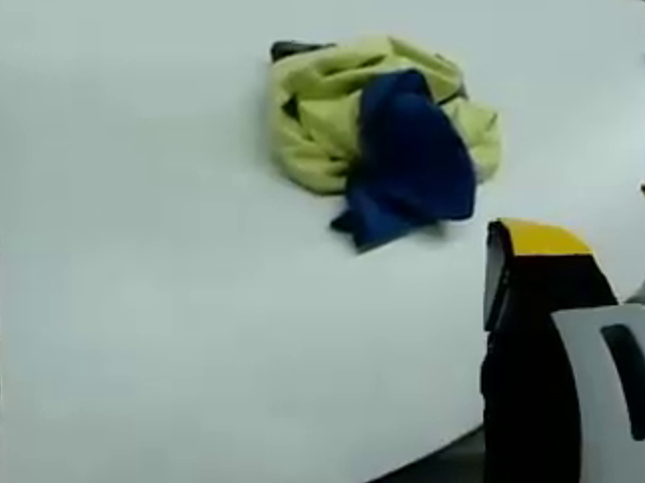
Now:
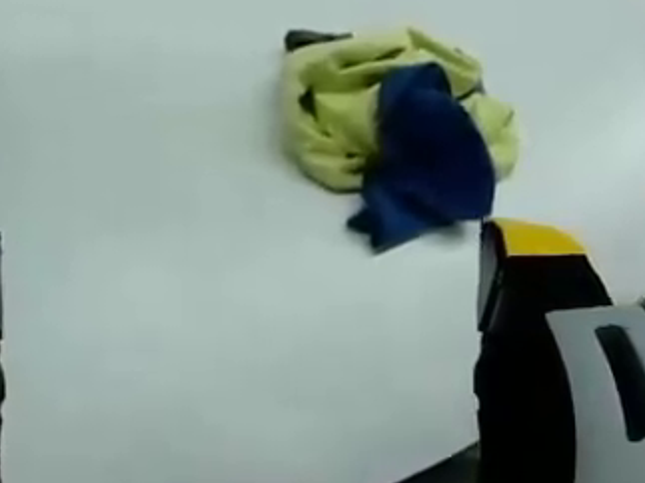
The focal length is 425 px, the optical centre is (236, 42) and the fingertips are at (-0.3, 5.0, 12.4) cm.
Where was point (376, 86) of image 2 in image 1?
[358, 92]
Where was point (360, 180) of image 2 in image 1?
[343, 183]
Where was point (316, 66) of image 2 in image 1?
[299, 74]
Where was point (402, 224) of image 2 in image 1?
[385, 224]
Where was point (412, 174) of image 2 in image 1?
[395, 176]
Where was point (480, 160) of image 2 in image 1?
[461, 163]
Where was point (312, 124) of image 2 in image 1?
[297, 129]
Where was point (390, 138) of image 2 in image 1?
[372, 142]
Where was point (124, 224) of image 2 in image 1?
[114, 228]
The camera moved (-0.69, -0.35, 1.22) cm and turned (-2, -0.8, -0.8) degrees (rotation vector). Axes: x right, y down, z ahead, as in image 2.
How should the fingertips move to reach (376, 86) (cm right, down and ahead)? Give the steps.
Match in image 1: (358, 92)
Lens distortion: too large to triangulate
Estimated depth ≈ 31.2 cm
Right of the camera ≈ 10.7 cm
Down from the camera ≈ 3.4 cm
From the fingertips = (right, down, depth) - fingertips = (10.7, 3.4, 31.2) - (-0.3, 5.0, 12.4) = (11.0, -1.6, 18.8) cm
Between the fingers? no
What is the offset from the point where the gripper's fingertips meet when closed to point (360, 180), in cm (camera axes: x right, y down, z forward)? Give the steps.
Match in image 1: (343, 183)
Lens distortion: too large to triangulate
Estimated depth ≈ 28.9 cm
Right of the camera ≈ 9.0 cm
Down from the camera ≈ 10.1 cm
From the fingertips = (right, down, depth) - fingertips = (9.0, 10.1, 28.9) - (-0.3, 5.0, 12.4) = (9.3, 5.1, 16.5) cm
Between the fingers? no
